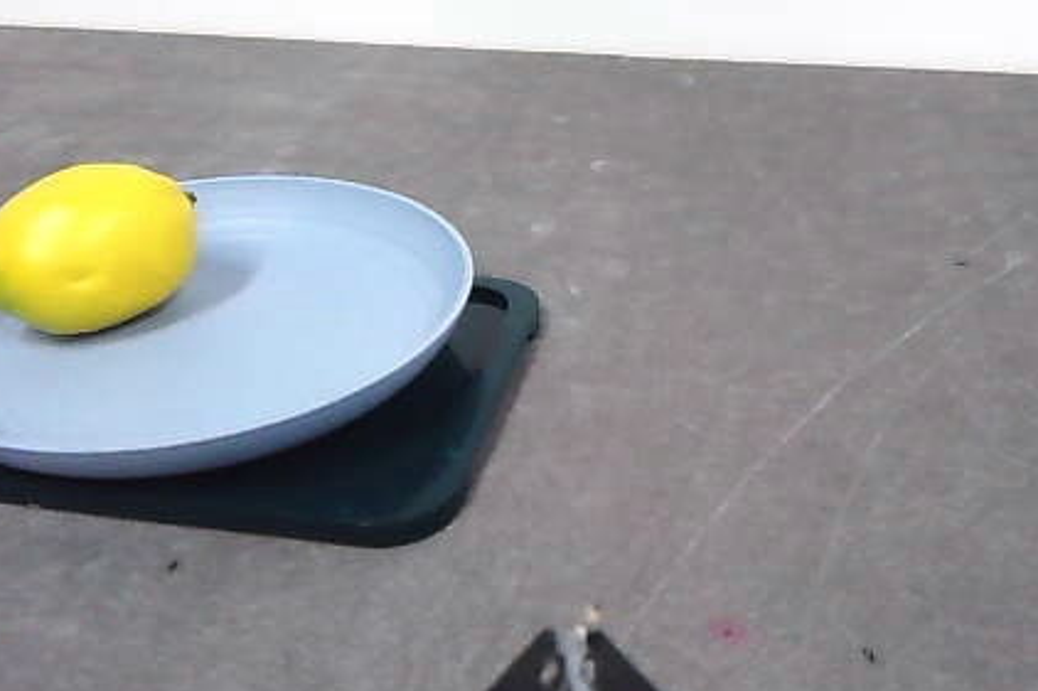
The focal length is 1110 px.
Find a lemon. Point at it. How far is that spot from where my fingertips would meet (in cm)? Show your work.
Where the fingertips would meet: pixel (569, 657), depth ≈ 13.4 cm
Lemon: pixel (89, 249), depth ≈ 38.2 cm
Ahead = object depth − fingertip depth = 38.2 − 13.4 = 24.8 cm
Right of the fingertips ≈ -16.5 cm
Down from the fingertips ≈ -9.3 cm
Total distance = √(ahead² + right² + down²) = √(24.8² + (-16.5)² + (-9.3)²) = 31.2 cm
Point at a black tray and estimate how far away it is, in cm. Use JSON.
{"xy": [389, 478], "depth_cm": 34.9}
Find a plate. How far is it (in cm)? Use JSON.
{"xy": [323, 293], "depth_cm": 43.4}
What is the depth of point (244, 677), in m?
0.288
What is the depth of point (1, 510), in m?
0.344
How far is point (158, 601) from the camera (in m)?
0.312
